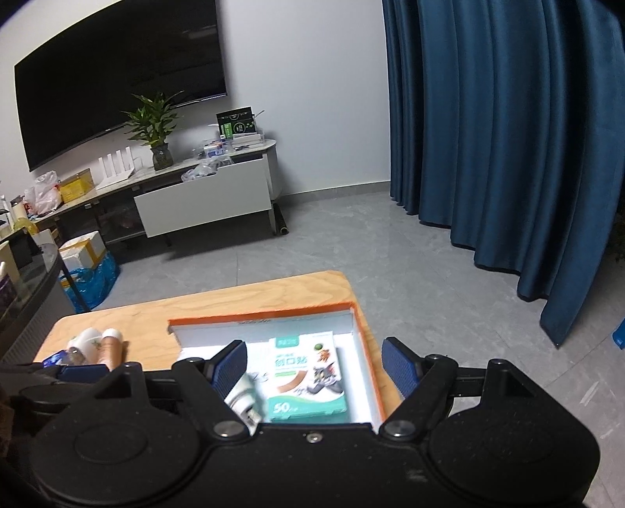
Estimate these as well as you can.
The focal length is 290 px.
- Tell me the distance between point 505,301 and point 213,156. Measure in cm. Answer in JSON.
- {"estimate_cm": 134.9}
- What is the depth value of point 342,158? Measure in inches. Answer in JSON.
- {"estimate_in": 65.9}
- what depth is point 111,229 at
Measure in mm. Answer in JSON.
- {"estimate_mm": 1266}
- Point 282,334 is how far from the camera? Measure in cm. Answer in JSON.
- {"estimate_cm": 32.6}
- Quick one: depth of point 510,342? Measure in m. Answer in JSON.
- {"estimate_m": 0.708}
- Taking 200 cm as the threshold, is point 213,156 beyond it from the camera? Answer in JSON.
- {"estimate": false}
